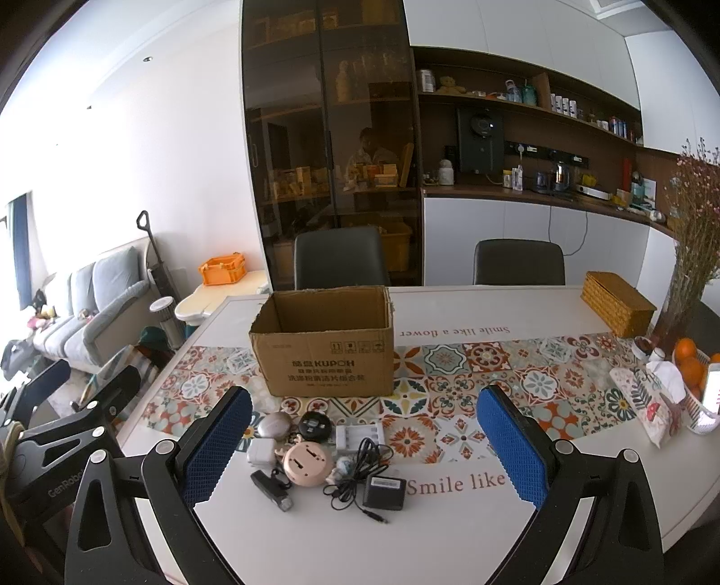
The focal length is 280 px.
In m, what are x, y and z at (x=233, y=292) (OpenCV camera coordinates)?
(-0.792, -0.107, 1.548)

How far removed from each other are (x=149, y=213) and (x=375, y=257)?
1935 millimetres

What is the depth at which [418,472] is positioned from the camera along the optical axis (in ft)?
1.132

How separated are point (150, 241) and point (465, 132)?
7.535 ft

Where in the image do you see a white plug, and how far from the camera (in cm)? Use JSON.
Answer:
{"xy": [261, 452], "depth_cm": 35.5}

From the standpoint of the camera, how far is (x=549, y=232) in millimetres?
1107

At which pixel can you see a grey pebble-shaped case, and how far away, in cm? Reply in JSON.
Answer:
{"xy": [275, 425], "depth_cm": 40.3}

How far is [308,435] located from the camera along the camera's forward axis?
392 mm

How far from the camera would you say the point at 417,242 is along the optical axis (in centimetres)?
136.0

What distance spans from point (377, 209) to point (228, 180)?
3.405 feet

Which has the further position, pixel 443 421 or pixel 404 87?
pixel 404 87

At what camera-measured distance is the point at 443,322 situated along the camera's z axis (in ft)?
2.221

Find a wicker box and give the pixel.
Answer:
[619,308]

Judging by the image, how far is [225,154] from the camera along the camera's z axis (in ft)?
4.748

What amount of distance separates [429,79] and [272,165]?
0.942 meters

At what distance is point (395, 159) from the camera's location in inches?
47.54

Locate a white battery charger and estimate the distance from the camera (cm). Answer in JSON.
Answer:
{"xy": [360, 436], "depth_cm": 40.0}

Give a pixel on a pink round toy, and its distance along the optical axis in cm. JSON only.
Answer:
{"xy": [308, 464], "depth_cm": 33.6}

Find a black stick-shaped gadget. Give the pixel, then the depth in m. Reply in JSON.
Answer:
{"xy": [271, 491], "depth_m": 0.301}

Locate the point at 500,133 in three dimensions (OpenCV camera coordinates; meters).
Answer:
(0.764, -0.989, 1.193)

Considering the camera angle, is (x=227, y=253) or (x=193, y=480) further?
(x=227, y=253)

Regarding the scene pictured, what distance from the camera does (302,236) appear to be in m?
1.128

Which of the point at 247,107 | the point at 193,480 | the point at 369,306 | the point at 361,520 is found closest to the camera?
the point at 193,480
